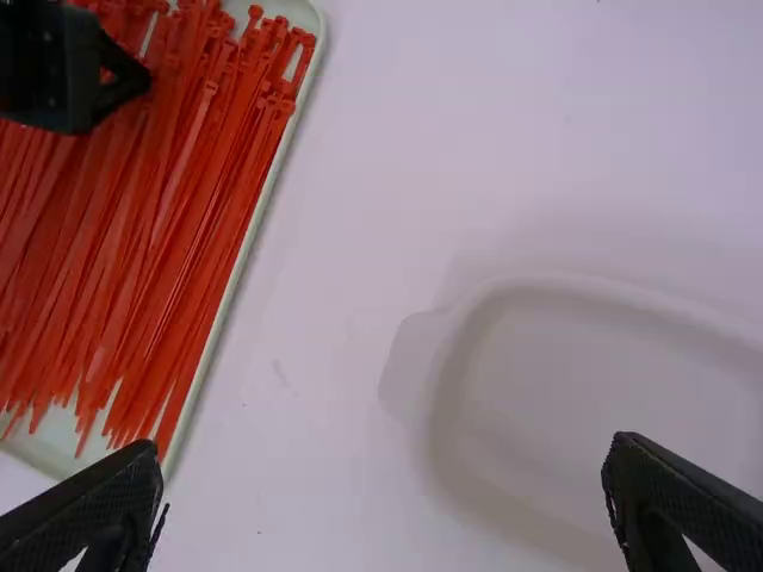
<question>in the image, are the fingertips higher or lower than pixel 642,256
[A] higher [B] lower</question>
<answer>[B]</answer>
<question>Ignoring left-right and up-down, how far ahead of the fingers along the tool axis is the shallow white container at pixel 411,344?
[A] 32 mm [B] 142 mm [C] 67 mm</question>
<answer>[B]</answer>
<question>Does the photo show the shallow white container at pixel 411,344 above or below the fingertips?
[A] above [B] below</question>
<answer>[A]</answer>
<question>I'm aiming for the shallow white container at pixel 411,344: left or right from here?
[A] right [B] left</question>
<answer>[A]</answer>
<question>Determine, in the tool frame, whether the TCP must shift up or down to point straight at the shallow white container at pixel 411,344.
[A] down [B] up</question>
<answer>[A]</answer>
